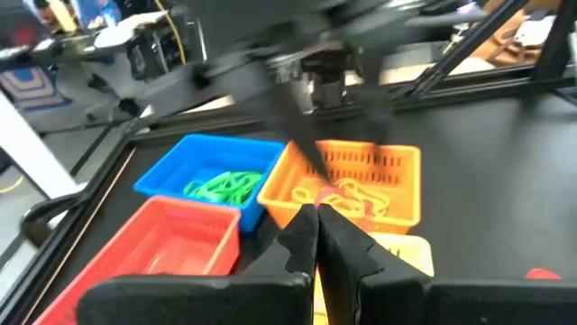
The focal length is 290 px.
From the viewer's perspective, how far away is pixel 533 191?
324 mm

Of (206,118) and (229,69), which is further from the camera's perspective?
(206,118)

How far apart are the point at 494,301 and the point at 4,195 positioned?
8.631 feet

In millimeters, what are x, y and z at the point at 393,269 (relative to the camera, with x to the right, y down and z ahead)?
(21, 22, 60)

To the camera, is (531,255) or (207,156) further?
(207,156)

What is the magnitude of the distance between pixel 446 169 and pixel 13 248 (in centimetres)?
202.2

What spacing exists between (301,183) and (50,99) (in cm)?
345.8

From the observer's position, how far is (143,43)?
6.537 feet

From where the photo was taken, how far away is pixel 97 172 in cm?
44.4

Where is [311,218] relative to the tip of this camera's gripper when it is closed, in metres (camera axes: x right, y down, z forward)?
(-0.004, -0.003, -0.020)

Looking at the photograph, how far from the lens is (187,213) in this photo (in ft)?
1.02

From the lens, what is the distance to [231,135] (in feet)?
1.66

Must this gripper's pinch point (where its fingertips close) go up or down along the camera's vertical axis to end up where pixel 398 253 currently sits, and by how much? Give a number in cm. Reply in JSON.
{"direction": "down", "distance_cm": 5.3}

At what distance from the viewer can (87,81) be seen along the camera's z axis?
2.42 metres

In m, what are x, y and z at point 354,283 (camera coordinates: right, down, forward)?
(0.013, 0.025, 0.062)

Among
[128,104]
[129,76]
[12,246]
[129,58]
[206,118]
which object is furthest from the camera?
[128,104]

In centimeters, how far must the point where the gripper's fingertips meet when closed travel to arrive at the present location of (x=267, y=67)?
8.4

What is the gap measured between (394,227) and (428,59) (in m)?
0.54

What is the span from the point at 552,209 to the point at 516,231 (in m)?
0.05

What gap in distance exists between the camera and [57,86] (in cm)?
255.3

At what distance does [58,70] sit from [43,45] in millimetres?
986

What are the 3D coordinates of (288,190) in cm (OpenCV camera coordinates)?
(-0.3, 2.8, 32.4)

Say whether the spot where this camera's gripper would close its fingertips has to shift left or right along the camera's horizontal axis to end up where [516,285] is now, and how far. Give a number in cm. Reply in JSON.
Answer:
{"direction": "right", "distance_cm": 1.7}

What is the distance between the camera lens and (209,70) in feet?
0.49

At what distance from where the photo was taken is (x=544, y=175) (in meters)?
0.34

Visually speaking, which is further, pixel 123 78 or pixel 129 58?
pixel 123 78

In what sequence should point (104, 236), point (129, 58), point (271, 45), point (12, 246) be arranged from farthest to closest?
1. point (129, 58)
2. point (12, 246)
3. point (104, 236)
4. point (271, 45)
